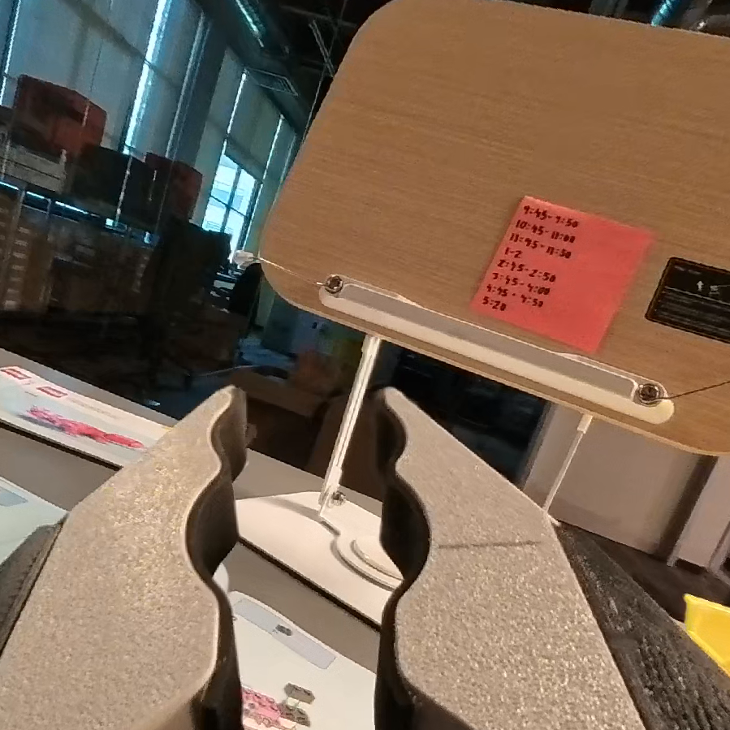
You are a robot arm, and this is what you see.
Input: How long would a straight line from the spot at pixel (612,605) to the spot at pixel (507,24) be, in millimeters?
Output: It comes to 463 millimeters.
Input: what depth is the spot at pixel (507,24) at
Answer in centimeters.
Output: The spot at pixel (507,24) sits about 47.0 centimeters away.
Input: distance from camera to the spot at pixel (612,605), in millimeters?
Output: Somewhere near 81 millimeters.
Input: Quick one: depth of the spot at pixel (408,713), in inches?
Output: 2.6 inches or so.
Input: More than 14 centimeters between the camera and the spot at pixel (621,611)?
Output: no
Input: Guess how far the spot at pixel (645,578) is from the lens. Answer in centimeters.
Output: Close to 340.3 centimeters.
